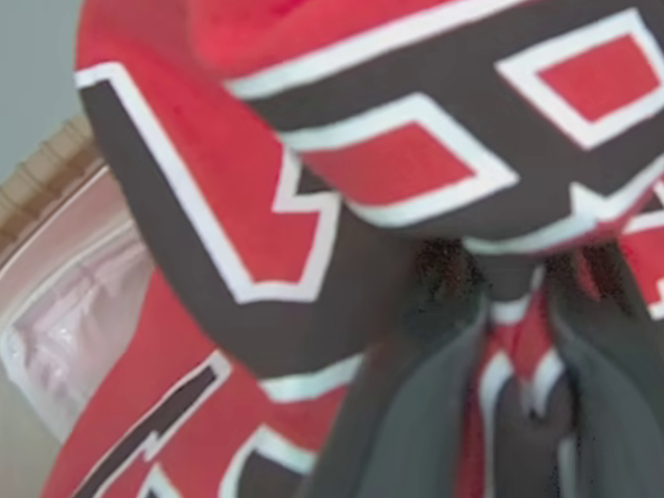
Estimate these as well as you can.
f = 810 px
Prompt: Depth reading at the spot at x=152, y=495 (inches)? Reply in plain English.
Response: From the viewpoint of this photo, the spot at x=152, y=495 is 5.2 in away.

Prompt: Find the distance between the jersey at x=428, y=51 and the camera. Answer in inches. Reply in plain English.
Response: Measured from the camera, the jersey at x=428, y=51 is 2.5 in away.

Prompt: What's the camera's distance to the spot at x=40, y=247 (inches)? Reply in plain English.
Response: The photo places the spot at x=40, y=247 at a depth of 7.7 in.

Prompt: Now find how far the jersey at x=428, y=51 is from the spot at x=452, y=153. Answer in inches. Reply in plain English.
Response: The straight-line distance between the spot at x=452, y=153 and the jersey at x=428, y=51 is 0.3 in.

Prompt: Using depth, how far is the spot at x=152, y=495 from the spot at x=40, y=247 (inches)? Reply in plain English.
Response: A string stretched from the spot at x=152, y=495 to the spot at x=40, y=247 would measure 3.3 in.

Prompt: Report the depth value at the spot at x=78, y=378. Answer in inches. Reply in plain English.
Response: The spot at x=78, y=378 lies at roughly 8.4 in from the camera.

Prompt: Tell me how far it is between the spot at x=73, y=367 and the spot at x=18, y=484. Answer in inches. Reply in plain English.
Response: Straight-line distance, the spot at x=73, y=367 to the spot at x=18, y=484: 1.1 in.

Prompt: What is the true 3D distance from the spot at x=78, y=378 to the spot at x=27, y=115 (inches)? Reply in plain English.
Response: Between the spot at x=78, y=378 and the spot at x=27, y=115, the distance is 6.8 in.

